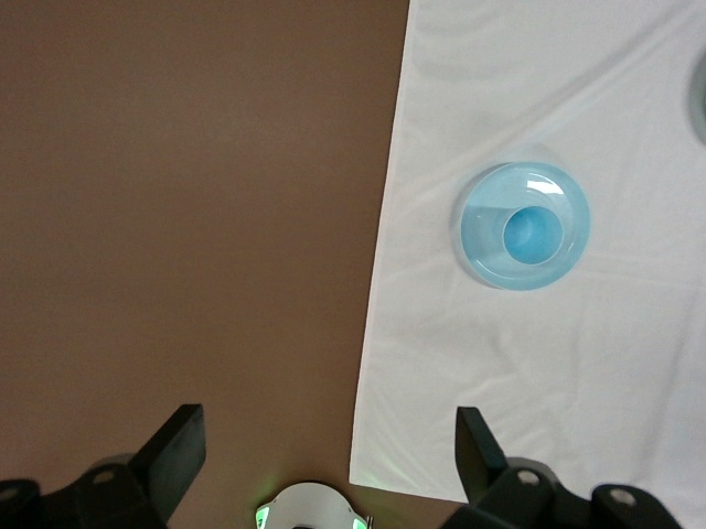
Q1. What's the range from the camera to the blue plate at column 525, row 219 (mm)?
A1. 589 millimeters

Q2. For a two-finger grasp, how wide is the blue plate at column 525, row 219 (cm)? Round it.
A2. 18 centimeters

